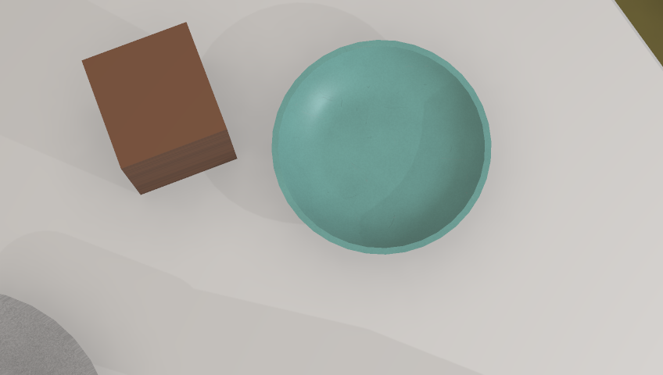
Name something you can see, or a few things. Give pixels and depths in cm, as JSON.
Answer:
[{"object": "bowl", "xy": [381, 147], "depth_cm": 69.0}]

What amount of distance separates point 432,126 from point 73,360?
0.199 meters

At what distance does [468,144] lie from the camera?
2.240 feet

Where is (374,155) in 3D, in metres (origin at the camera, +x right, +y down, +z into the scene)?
(0.020, -0.015, 0.690)

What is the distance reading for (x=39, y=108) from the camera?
69.9cm

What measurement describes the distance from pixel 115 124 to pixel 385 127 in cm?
13.3

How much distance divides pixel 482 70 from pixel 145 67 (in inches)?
6.55

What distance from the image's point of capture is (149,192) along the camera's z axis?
69.1 centimetres

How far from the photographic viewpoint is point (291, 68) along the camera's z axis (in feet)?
2.303

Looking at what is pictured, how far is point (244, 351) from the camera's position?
26.65 inches

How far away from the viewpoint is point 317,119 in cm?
69.1

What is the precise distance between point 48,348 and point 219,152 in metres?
0.118

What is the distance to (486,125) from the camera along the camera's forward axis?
0.676m

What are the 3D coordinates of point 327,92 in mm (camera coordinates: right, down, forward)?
(-2, -45, 691)

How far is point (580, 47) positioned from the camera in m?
0.703
